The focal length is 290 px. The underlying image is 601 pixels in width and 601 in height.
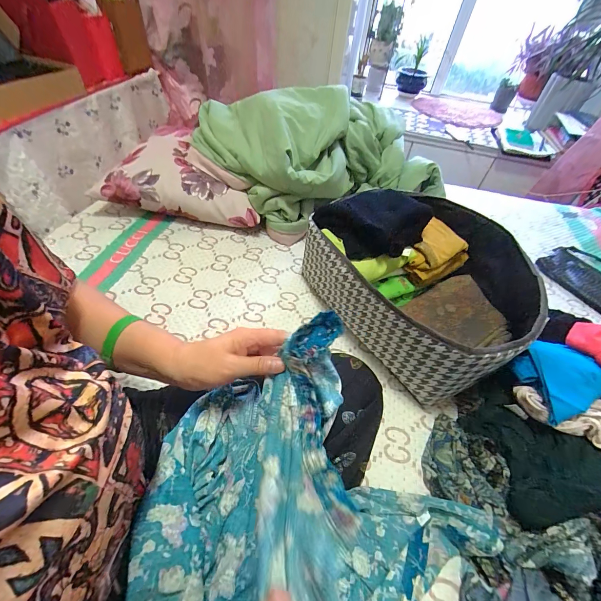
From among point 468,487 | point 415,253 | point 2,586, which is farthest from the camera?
point 415,253

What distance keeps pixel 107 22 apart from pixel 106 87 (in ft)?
0.708

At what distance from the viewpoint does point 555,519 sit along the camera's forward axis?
0.367 m

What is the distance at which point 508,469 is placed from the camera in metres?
0.415

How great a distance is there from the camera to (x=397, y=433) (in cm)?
48.8

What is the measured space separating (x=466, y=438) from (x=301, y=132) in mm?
722

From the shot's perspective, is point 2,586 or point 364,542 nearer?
point 2,586

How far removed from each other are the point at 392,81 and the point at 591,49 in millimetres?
976

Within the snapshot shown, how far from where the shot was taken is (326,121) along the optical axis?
694 mm

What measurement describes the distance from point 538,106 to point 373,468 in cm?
211.9

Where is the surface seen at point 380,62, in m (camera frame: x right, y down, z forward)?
(0.489, -1.449, 1.764)

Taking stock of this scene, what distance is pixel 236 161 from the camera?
0.704 m

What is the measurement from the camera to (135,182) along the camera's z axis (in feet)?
2.340

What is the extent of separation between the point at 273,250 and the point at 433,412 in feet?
1.653

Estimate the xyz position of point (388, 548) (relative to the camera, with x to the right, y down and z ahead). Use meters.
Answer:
(0.117, 0.328, 0.382)

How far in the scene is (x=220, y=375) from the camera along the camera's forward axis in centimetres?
30.2

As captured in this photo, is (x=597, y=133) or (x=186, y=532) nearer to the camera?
(x=186, y=532)

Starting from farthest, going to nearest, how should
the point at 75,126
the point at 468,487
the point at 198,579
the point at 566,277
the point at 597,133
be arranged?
the point at 597,133 → the point at 75,126 → the point at 566,277 → the point at 468,487 → the point at 198,579

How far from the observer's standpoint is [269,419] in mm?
296

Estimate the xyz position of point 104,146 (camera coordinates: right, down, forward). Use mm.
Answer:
(-785, -618, 1160)

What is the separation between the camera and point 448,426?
0.486 m

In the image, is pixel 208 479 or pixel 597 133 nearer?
pixel 208 479

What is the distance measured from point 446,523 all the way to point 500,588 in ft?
0.253
